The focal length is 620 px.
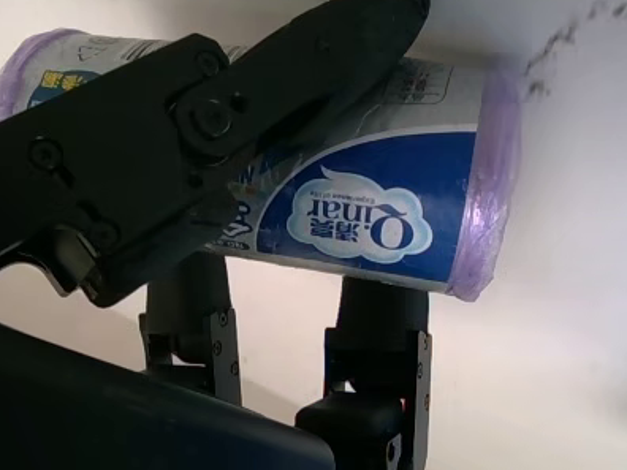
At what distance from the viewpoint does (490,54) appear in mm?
143

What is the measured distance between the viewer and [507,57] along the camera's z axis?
142 millimetres

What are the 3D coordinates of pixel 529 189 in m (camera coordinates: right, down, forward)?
(0.060, -0.012, 0.176)

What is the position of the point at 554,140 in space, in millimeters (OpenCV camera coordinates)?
(59, -23, 156)

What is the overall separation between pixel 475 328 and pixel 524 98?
0.141m

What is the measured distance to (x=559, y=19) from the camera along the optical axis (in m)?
0.128

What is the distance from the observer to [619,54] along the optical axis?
12.9 centimetres

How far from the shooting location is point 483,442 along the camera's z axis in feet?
1.389

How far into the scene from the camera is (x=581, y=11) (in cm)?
12.5

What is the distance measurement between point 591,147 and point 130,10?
0.131 metres

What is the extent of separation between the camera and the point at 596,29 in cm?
12.7

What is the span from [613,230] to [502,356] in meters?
0.124

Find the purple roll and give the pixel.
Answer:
(374, 201)

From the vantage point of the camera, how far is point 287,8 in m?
0.156

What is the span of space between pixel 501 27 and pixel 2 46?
185mm
